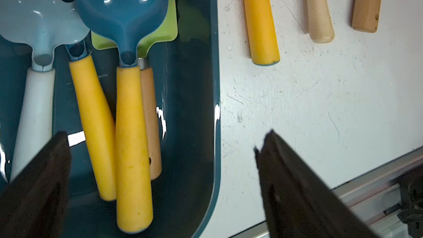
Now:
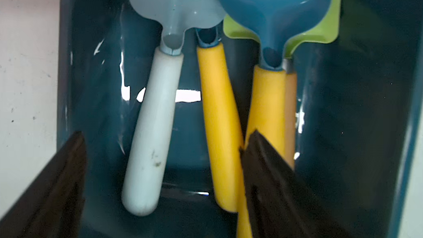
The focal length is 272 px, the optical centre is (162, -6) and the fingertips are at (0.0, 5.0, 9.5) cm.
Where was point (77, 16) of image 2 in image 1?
out of view
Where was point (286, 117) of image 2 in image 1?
[145, 104]
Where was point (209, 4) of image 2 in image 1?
[73, 23]
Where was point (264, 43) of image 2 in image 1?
[123, 47]
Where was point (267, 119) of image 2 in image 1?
[127, 107]
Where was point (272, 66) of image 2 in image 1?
[128, 64]
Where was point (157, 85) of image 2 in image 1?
[32, 101]
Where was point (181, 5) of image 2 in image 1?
[49, 26]
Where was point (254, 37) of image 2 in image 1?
[115, 44]
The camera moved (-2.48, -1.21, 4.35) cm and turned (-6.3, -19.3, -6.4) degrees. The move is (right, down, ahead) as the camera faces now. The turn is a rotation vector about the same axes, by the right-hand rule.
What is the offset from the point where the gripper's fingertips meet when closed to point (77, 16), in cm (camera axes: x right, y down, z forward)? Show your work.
Match in image 1: out of view, so can't triangulate
Depth by eye ~ 13.9 cm
Right of the camera = (x - centre x) * depth / focal length = (77 - 162) * 13.9 / 272 = -4.3 cm
Down from the camera = (y - centre y) * depth / focal length = (16 - (-6)) * 13.9 / 272 = 1.1 cm
From the fingertips = (right, down, depth) - fingertips = (-4.3, 1.1, 13.9) - (0.0, 5.0, 9.5) = (-4.3, -3.9, 4.4) cm
Between the fingers? no
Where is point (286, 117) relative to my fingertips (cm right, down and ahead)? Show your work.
Match in image 1: (145, 104)
Lens distortion: small
Without the rotation = (145, 104) rotated by (6.3, 19.3, 6.4) degrees = (227, 76)
Disparity in x = 227 - 286 = -59 px
Pixels from centre = 227 - 162 = 65 px
Depth = (focal length * move right - pixels from centre * move ahead) / disparity = (272 * (-2.48) - 65 * 4.35) / (-59) = (-674.56 - 282.75) / (-59) = -957.31 / (-59) = 16.2 cm
Right of the camera ~ 7.4 cm
Down from the camera ~ 6.9 cm
From the fingertips = (right, down, depth) - fingertips = (7.4, 6.9, 16.2) - (0.0, 5.0, 9.5) = (7.4, 1.9, 6.7) cm
Between the fingers? no
